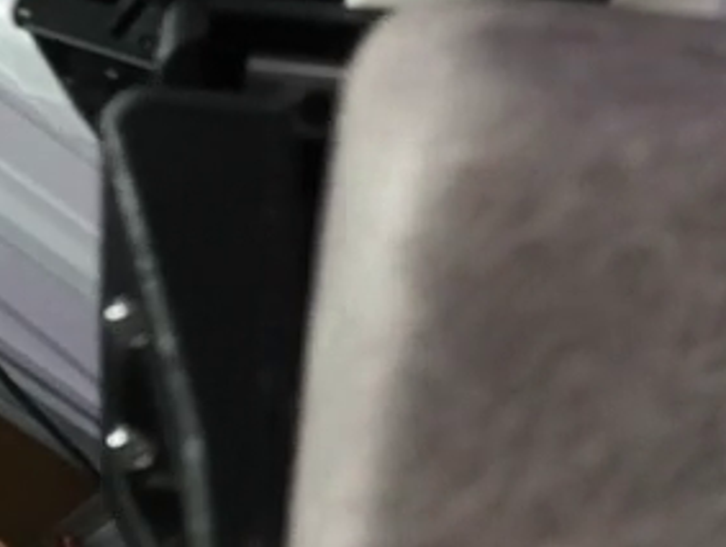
Between point (483,19) and point (144,250), which is at greater depth?
Probably point (144,250).
how far away is point (540,65) from the camera in this shot
Measure in cm. No need to be exact.
I'd estimate 7 cm.
Measure how far point (373,373) and point (516,281) are from each other. Measure in cm. No need to be exact.
Approximately 1 cm.
what is distance of point (373,373) to the camera
Measure in cm. No need to be exact.
8 cm from the camera.
Estimate the distance between the camera and point (262,440). Measure in cm. No need to be exact.
Somewhere near 13 cm.
How far away does point (360,160) sit from the point where this was shot, in cm? No need to be exact.
About 8 cm.
How much distance separates the camera from point (516,281), in cm? No need to be exact.
Somewhere near 7 cm.
